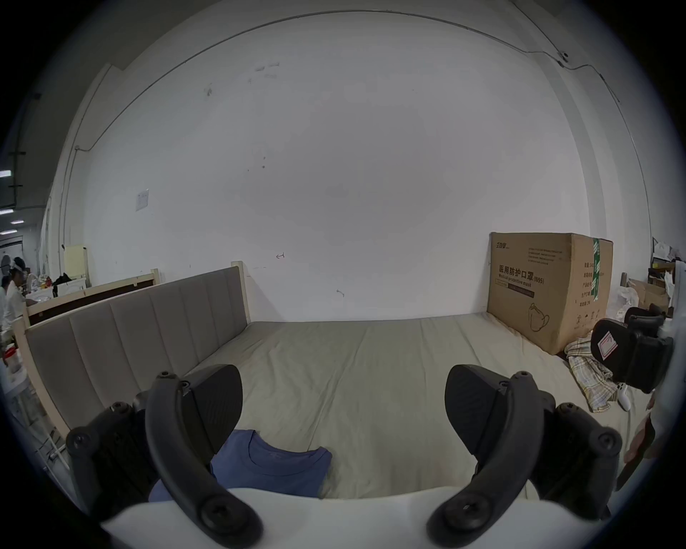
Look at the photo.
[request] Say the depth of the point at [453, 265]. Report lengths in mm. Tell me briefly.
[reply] From the viewpoint of this photo, the point at [453, 265] is 1049 millimeters away.
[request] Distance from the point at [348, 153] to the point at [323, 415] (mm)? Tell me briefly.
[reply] Measured in 3D, the distance from the point at [323, 415] to the point at [348, 153] is 1177 millimeters.
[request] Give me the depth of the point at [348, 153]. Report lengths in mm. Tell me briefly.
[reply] The distance between the lens and the point at [348, 153] is 990 millimeters.
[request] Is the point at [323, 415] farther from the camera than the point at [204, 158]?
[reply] no
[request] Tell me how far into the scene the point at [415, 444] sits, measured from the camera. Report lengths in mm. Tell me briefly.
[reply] Seen from the camera, the point at [415, 444] lies at a depth of 334 millimeters.
